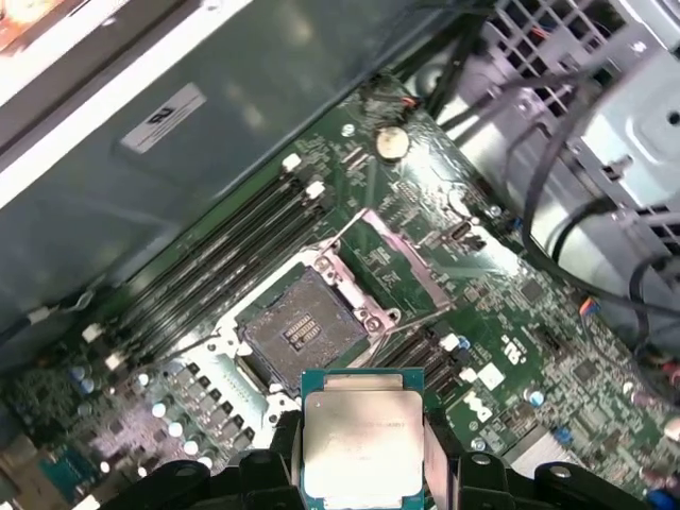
How much larger is the depth of pixel (53, 305) than that of the cpu @ (362, 442)? I need it in mm.
62
How much larger is the depth of pixel (542, 26) than that of pixel (253, 105)? I need it in mm.
40
What's the range from the camera to pixel (507, 409)? I need it in mm.
253
